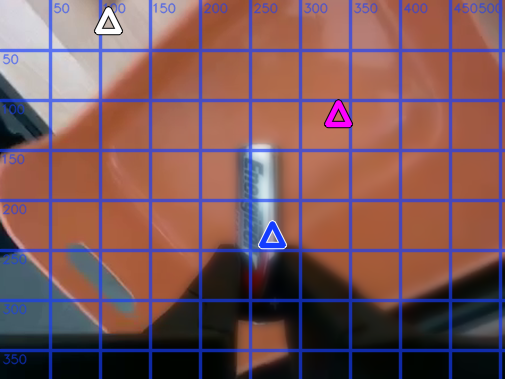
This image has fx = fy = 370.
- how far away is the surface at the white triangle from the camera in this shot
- 18.9 centimetres.
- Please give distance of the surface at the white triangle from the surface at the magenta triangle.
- 13.1 centimetres.
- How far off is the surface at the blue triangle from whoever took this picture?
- 9.8 centimetres.
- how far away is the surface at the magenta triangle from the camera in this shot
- 19.8 centimetres.
